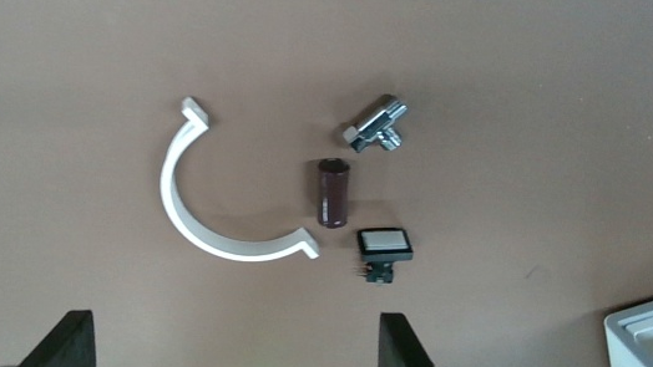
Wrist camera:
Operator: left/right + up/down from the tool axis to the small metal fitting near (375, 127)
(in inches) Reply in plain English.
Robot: Needs 4.1 inches right and 2.6 inches up to point at the small metal fitting near (375, 127).
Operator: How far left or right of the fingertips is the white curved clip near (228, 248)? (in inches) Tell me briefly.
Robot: Around 1.1 inches left.
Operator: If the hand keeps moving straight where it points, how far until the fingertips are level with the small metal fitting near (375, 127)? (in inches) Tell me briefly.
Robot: 10.4 inches forward.
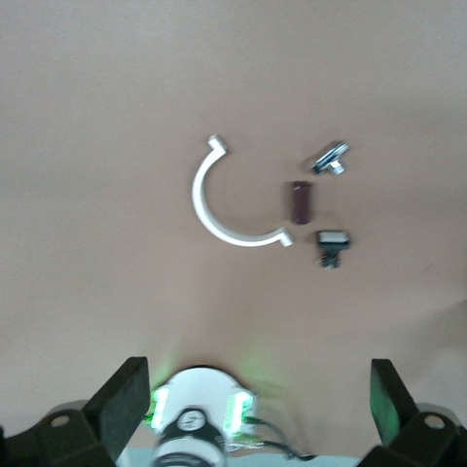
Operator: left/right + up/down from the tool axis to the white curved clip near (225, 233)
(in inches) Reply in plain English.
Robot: Needs 3.2 inches left and 1.2 inches up to point at the white curved clip near (225, 233).
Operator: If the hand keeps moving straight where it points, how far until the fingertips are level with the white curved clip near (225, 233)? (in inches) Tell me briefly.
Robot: 17.0 inches forward.
